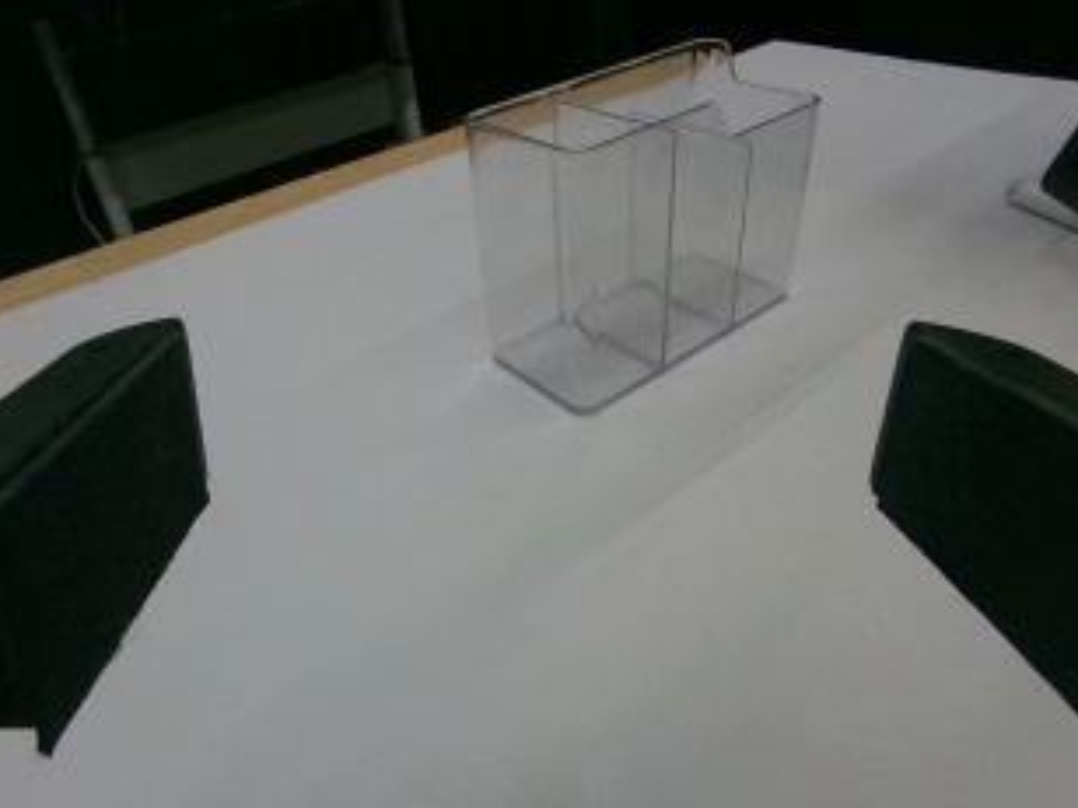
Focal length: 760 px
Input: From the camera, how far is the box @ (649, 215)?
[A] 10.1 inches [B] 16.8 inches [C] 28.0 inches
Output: [A]
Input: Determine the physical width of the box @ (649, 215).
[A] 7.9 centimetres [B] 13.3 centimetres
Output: [B]
